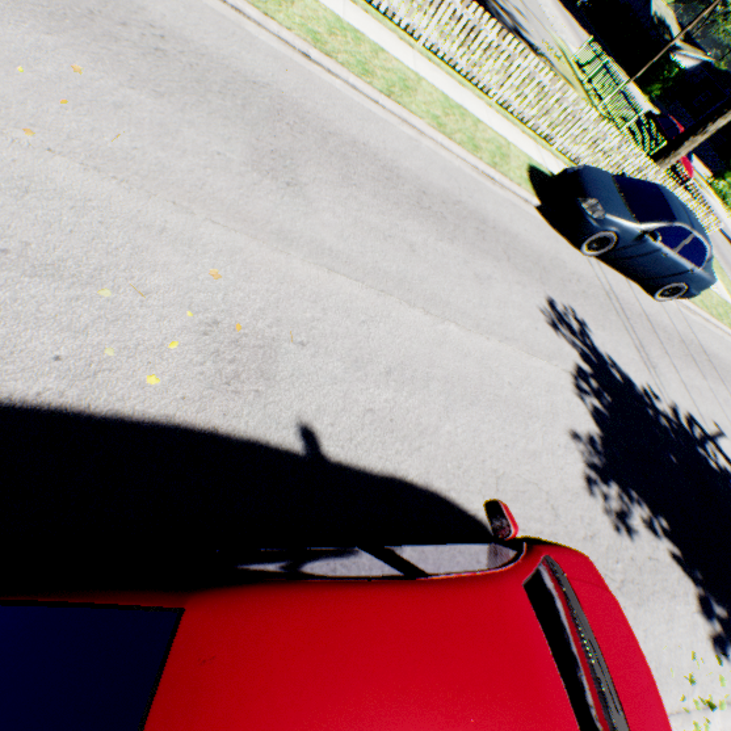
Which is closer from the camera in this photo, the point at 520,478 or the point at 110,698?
the point at 110,698

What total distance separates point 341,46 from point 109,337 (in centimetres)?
703

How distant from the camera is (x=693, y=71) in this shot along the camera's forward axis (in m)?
56.1

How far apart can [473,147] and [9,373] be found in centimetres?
864

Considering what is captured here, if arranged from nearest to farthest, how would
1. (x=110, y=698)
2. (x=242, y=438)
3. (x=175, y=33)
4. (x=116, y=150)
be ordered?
(x=110, y=698) < (x=242, y=438) < (x=116, y=150) < (x=175, y=33)

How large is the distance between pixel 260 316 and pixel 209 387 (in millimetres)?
871

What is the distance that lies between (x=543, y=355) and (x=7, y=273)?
20.6ft

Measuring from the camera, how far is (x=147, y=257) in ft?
11.2

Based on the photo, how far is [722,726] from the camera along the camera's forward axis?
191 inches

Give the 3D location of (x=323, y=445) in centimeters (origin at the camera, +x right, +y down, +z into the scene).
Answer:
(-36, 67, 357)

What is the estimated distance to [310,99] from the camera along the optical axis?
6.03 meters

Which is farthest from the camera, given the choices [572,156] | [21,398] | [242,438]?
[572,156]

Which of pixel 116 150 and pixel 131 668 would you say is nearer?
pixel 131 668

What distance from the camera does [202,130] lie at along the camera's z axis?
446cm

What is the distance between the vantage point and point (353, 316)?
4.47 meters

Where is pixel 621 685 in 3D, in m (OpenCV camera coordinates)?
(1.58, 1.98, 2.72)

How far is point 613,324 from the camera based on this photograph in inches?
336

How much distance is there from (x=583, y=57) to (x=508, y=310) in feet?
81.8

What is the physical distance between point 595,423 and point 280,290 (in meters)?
5.01

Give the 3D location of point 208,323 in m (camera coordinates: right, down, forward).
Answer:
(-1.32, -0.36, 3.46)

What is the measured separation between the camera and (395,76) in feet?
26.0

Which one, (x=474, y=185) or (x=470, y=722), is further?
(x=474, y=185)

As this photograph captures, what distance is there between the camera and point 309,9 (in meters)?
7.16
